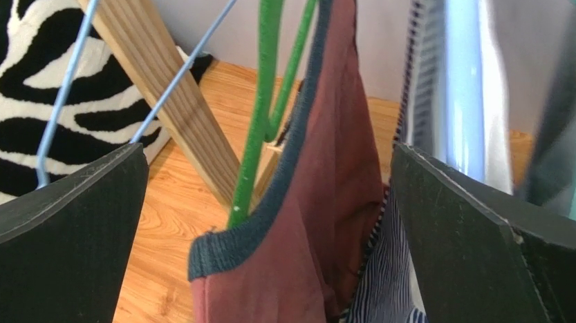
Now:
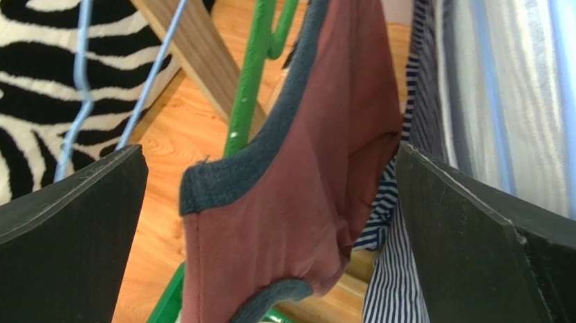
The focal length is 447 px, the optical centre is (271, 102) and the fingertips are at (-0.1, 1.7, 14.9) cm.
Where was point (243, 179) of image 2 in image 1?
[244, 248]
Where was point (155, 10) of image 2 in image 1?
[153, 90]
